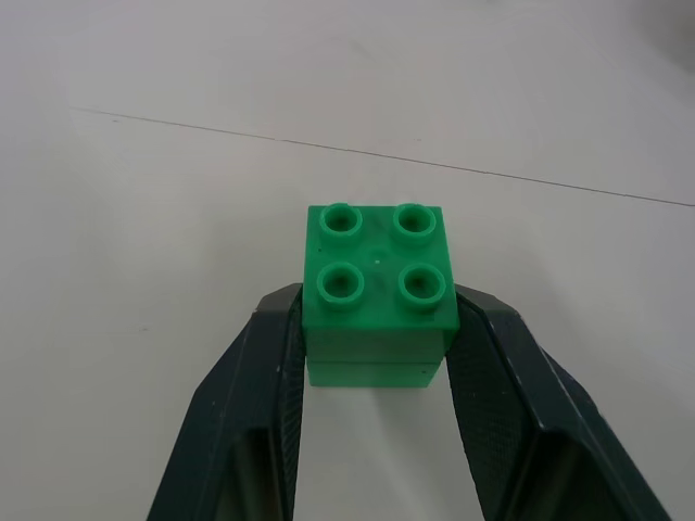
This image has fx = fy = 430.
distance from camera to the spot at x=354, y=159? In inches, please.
roughly 6.5 inches
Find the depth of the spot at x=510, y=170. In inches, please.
roughly 6.4 inches
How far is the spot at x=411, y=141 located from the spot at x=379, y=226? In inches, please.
roughly 3.5 inches
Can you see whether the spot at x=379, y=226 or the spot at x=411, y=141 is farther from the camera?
the spot at x=411, y=141
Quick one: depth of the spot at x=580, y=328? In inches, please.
roughly 4.5 inches
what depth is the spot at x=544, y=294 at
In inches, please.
roughly 4.8 inches
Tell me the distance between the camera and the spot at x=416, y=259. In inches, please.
roughly 3.5 inches
